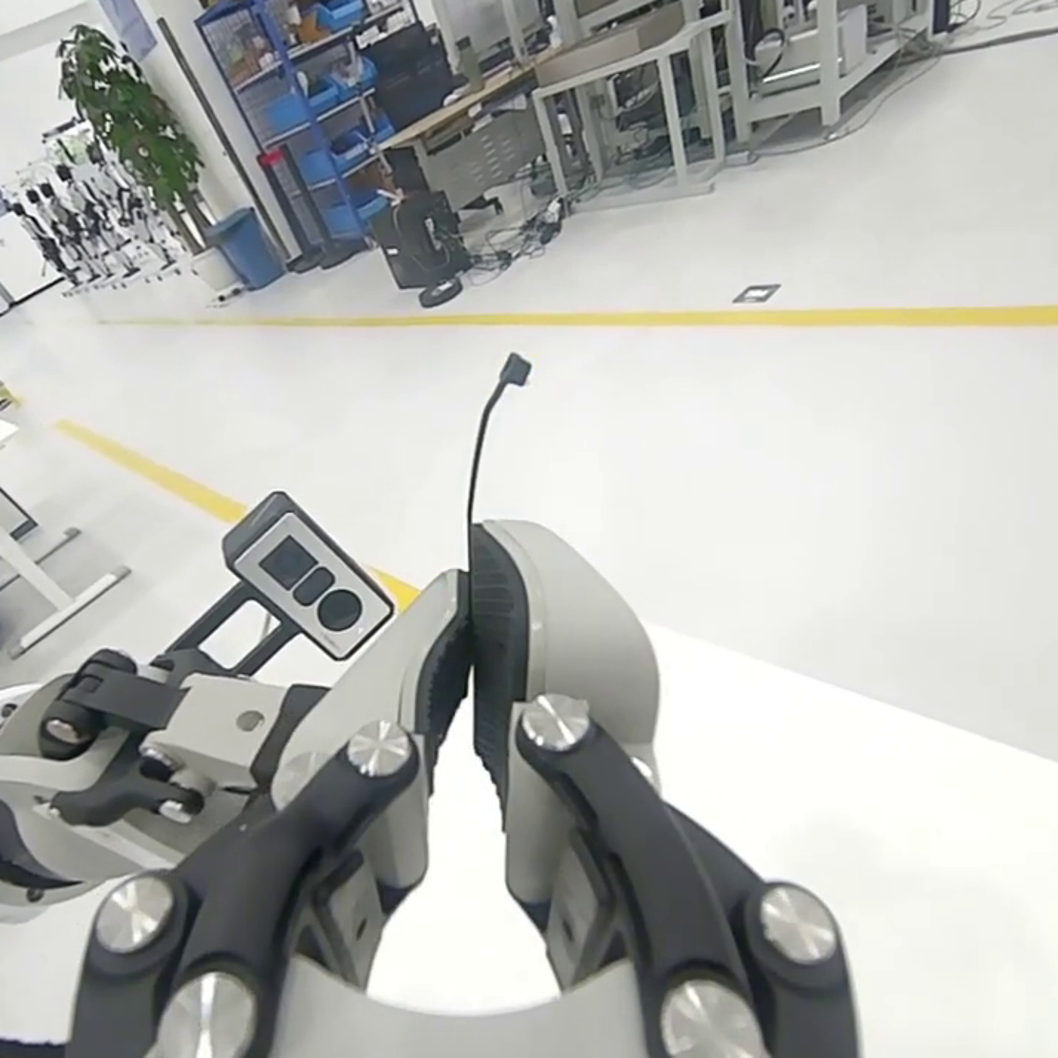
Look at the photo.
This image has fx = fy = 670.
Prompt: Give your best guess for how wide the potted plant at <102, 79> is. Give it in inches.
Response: 20.5 in

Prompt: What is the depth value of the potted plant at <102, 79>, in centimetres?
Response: 450.7 cm

